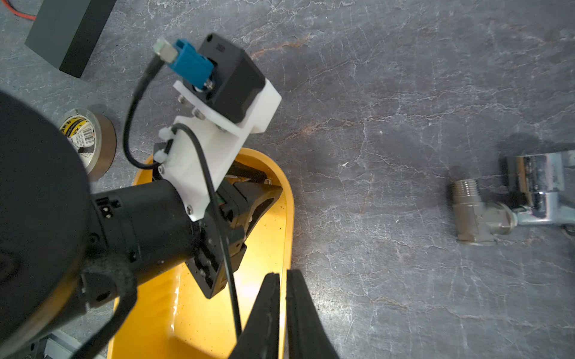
To line up with the tape roll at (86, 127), the gripper must shift left.
On the wrist cam picture, the tape roll is away from where the fingers aim, vertically, by 0.5 in up.
For the fingertips to be even with the tape roll, the arm must advance 9.1 in.
